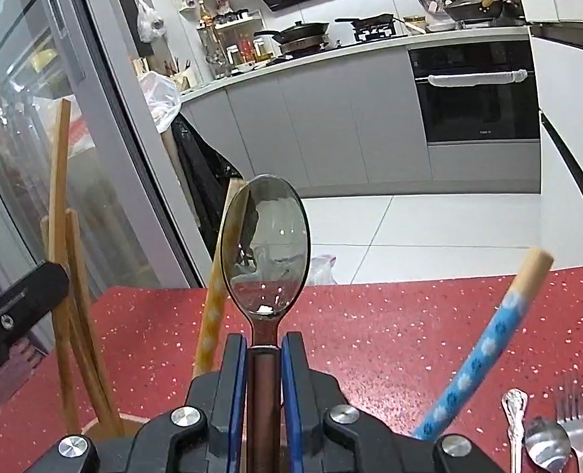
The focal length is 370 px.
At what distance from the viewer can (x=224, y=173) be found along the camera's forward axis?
0.89 metres

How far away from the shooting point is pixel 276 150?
205.1 centimetres

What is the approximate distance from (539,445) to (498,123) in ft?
5.23

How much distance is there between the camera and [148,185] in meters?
0.47

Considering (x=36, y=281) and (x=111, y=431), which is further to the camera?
(x=111, y=431)

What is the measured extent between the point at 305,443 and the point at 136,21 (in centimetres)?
253.0

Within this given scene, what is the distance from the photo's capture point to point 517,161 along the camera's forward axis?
4.815 feet

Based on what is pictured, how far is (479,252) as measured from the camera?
4.239ft

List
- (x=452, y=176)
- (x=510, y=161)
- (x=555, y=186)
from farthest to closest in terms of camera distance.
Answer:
(x=452, y=176), (x=510, y=161), (x=555, y=186)

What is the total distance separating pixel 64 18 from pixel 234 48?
202.4cm

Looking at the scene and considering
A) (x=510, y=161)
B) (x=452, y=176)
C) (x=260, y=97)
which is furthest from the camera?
(x=260, y=97)

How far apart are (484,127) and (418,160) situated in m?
0.38

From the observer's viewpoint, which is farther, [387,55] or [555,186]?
[387,55]

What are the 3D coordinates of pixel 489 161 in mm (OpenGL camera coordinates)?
(939, 357, -1534)

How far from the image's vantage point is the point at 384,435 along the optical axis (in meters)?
0.07

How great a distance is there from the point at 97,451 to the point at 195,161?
0.82m

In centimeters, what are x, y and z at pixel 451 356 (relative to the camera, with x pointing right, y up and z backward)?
(14.4, -10.4, -29.5)

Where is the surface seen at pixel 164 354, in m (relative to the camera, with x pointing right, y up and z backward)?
(-0.149, -0.140, -0.401)

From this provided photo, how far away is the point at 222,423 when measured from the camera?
7.6cm

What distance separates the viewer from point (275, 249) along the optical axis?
13.3cm

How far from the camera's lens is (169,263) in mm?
527

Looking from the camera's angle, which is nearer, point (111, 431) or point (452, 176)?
point (111, 431)

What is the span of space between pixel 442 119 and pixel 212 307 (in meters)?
1.68
